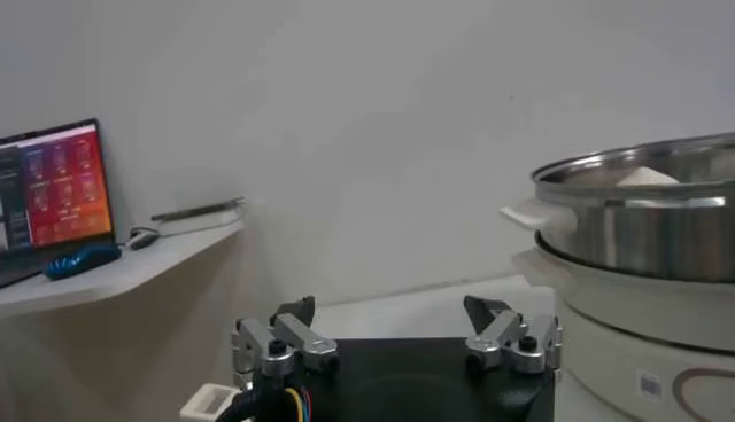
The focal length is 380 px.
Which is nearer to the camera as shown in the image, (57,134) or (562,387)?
(562,387)

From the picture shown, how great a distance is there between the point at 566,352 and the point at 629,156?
0.873 ft

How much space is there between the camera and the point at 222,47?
68.5 cm

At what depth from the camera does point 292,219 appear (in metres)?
0.738

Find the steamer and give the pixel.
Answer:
[643,218]

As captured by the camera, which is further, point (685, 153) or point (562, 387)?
point (685, 153)

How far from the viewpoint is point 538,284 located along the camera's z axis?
14.40 inches

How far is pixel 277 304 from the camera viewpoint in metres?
0.778

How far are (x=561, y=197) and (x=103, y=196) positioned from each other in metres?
0.794

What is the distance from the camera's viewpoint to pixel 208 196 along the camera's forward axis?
74.1cm

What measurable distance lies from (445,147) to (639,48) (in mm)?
358

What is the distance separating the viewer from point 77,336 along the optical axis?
0.836 m

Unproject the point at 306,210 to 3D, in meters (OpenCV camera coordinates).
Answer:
(-0.119, -0.013, 0.732)

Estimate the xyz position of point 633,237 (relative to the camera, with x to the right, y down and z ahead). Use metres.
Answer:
(0.206, 0.016, 0.291)

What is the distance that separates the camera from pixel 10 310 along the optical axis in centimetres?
43.0

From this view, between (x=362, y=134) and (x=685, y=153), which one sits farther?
(x=362, y=134)

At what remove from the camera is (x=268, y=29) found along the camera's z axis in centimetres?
67.3

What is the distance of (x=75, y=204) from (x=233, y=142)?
0.338 metres
